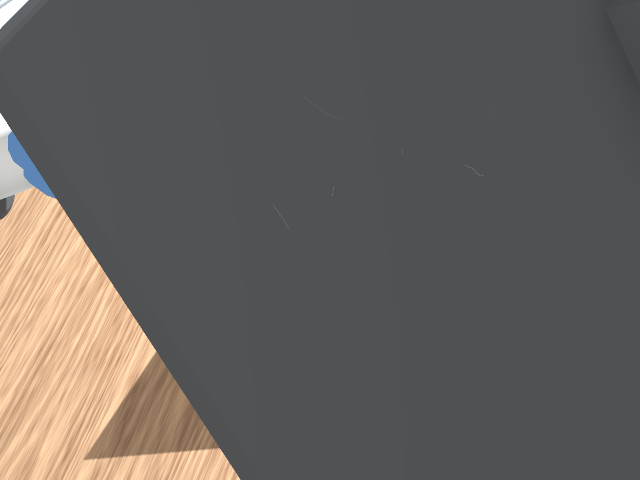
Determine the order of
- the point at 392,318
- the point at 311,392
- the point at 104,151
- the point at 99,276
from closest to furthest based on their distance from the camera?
the point at 104,151 → the point at 311,392 → the point at 392,318 → the point at 99,276

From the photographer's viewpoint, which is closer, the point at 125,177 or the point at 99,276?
the point at 125,177

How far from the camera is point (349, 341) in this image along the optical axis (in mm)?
514

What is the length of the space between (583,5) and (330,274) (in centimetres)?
18.6

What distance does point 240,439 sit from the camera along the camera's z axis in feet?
1.549

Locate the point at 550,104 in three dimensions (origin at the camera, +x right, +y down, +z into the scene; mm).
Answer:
(79, -46, 617)

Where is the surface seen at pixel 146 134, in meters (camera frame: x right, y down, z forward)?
(-0.044, -0.027, 0.455)

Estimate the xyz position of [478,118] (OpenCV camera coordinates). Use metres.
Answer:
(0.051, -0.039, 0.580)

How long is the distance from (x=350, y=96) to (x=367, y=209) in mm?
33

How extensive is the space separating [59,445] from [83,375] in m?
0.075

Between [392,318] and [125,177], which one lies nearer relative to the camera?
[125,177]

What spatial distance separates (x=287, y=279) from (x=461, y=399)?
9.0cm

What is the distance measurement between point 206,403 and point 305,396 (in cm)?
3.8

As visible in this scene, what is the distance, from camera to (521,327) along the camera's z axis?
0.588 m

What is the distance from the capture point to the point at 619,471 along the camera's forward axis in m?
0.629

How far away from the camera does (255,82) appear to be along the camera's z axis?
0.492 meters

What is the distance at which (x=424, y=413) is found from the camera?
1.770 ft

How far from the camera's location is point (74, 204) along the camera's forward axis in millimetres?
438

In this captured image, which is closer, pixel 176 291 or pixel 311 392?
pixel 176 291

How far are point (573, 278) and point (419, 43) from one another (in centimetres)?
11.1

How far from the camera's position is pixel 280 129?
1.636ft

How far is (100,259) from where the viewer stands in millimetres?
447

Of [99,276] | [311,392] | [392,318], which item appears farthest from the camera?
[99,276]
